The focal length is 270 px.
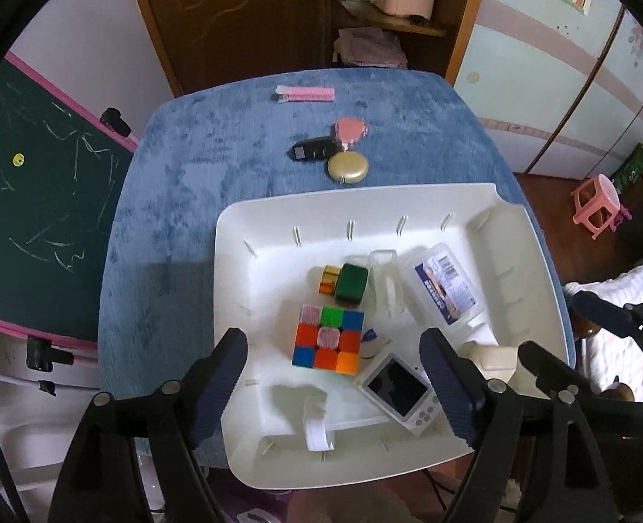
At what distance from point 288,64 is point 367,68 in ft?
3.106

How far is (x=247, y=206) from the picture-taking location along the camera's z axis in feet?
0.757

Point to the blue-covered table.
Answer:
[178,179]

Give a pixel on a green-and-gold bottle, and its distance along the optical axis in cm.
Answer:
(348,282), 24.9 cm

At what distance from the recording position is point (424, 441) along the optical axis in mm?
192

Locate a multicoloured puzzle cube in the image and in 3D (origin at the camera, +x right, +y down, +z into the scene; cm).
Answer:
(329, 339), at (0.6, 6.3, 21.2)

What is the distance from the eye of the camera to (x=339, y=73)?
449 millimetres

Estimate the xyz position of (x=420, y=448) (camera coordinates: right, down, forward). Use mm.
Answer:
(83, 161, 178)

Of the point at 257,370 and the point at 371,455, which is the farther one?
the point at 257,370

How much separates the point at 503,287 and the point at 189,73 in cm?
160.2

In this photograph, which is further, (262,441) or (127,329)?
(127,329)

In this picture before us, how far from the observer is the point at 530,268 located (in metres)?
0.217

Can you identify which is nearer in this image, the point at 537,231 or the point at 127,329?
the point at 127,329

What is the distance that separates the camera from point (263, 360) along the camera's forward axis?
25.6 cm

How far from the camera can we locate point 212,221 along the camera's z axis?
0.320 meters

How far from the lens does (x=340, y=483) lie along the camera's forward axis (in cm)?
14.0

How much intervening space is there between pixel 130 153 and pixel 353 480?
0.757 metres

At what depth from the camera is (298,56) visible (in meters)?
1.077

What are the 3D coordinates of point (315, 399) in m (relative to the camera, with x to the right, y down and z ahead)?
(-0.006, 0.124, 0.220)

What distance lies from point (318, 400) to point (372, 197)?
0.625ft
